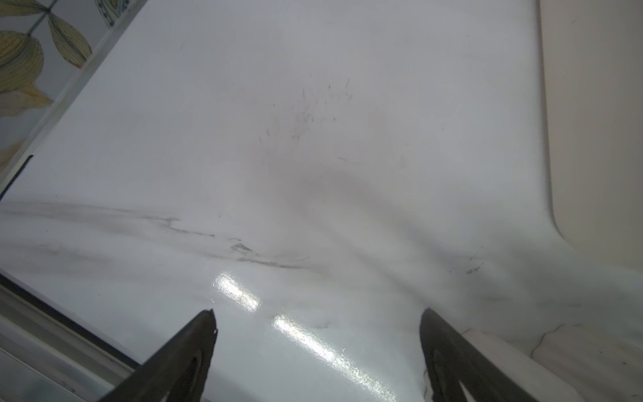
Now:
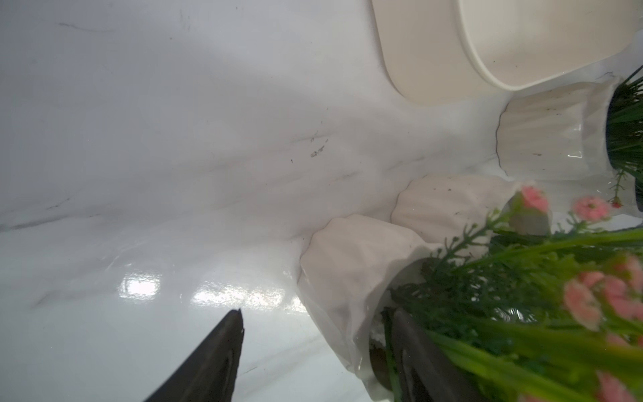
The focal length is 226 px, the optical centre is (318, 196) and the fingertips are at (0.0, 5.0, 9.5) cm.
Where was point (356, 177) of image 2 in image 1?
[504, 302]
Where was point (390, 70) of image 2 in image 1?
[560, 218]
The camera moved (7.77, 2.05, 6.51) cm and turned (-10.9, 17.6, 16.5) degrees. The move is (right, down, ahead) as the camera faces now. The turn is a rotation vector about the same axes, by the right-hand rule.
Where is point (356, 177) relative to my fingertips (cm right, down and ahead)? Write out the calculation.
Match in image 1: (504, 302)
Lens distortion: small
With the camera's turn undone = (504, 302) rotated by (10.9, -17.6, -16.5) degrees = (415, 205)
Shift in x = 415 - 356 = 59 px
Pixels from centre = 415 - 318 = 97 px
Depth = (focal length × move right - pixels from centre × move ahead) / shift = (226 × 7.77 - 97 × 6.51) / 59 = (1756.02 - 631.47) / 59 = 1124.55 / 59 = 19.1 cm
Right of the camera = (x - centre x) × depth / focal length = (356 - 318) × 19.1 / 226 = 3.2 cm
Down from the camera = (y - centre y) × depth / focal length = (177 - 196) × 19.1 / 226 = -1.6 cm
Offset = (right, down, depth) - fingertips = (3.2, -1.6, 19.1) - (0.0, 5.0, 9.5) = (3.2, -6.6, 9.6) cm
Would the fingertips close on that exact spot? no
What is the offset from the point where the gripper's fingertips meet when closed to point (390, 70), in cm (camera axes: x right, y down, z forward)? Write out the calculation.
Match in image 1: (560, 218)
Lens distortion: small, but non-square pixels can throw off triangulation
Estimated depth ≈ 18.7 cm
Right of the camera ≈ 6.0 cm
Down from the camera ≈ -9.7 cm
Offset = (right, down, depth) - fingertips = (6.0, -9.7, 18.7) - (0.0, 5.0, 9.5) = (6.0, -14.7, 9.2) cm
Would the fingertips close on that exact spot? no
